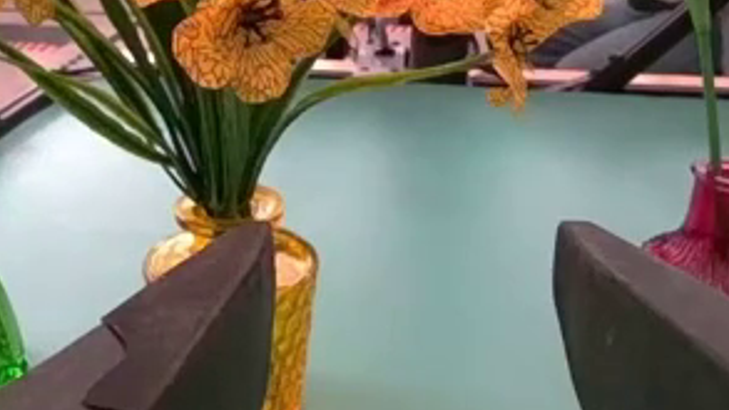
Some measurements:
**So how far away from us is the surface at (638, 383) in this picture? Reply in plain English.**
Close to 0.09 meters.

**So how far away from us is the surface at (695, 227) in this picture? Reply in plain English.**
Close to 0.32 meters.

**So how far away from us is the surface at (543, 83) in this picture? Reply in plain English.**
Close to 0.83 meters.

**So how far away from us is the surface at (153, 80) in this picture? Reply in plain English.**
Close to 0.28 meters.

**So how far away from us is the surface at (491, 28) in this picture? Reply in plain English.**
Close to 0.19 meters.

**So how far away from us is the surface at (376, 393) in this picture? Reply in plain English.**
Close to 0.39 meters.

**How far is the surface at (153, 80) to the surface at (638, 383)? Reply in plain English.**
Approximately 0.23 meters.

